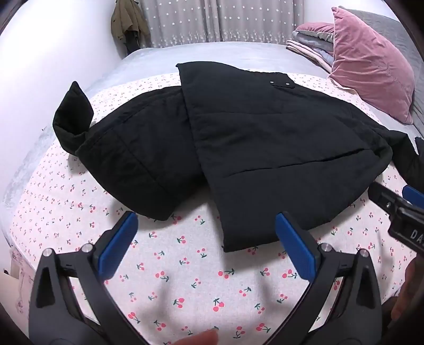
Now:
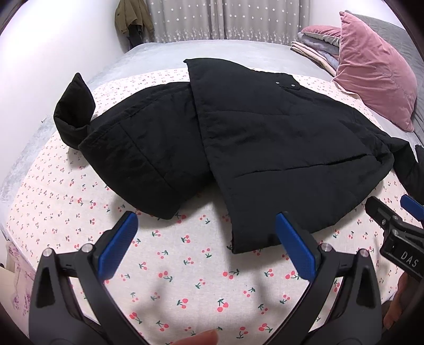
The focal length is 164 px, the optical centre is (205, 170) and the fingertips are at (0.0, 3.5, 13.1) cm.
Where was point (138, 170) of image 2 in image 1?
[131, 173]
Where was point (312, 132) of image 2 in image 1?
[305, 129]
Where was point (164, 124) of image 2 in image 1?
[155, 128]
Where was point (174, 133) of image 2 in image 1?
[166, 137]
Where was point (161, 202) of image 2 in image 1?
[155, 204]
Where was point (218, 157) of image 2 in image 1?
[209, 158]
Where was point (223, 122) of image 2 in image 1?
[213, 123]
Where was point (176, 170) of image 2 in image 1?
[168, 172]
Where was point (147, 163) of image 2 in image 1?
[140, 166]
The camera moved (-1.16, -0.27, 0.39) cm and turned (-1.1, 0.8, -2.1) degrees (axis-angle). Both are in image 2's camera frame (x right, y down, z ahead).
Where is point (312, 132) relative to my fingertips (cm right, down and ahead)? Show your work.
Same point in image 1: (305, 129)
Lens distortion: too large to triangulate
Depth by eye ~ 21.3 cm
Right of the camera ~ 16.8 cm
Down from the camera ~ -6.1 cm
From the fingertips = (right, down, depth) - fingertips = (16.8, -6.1, 21.3) - (0.0, 3.5, 13.1) = (16.8, -9.6, 8.2) cm
Between the fingers? no
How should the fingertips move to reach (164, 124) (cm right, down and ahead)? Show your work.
Same point in image 1: (155, 128)
Lens distortion: small
Without the rotation = (155, 128) rotated by (1.1, -0.8, 2.1) degrees = (154, 123)
Shift in x = 154 - 164 = -10 px
Pixels from centre = 154 - 205 = -51 px
Depth = (focal length * move right - pixels from centre * move ahead) / shift = (164 * (-1.16) - (-51) * 0.39) / (-10) = (-190.24 - (-19.89)) / (-10) = -170.35 / (-10) = 17.0 cm
Right of the camera ~ -4.5 cm
Down from the camera ~ -5.1 cm
From the fingertips = (right, down, depth) - fingertips = (-4.5, -5.1, 17.0) - (0.0, 3.5, 13.1) = (-4.5, -8.6, 3.9) cm
Between the fingers? no
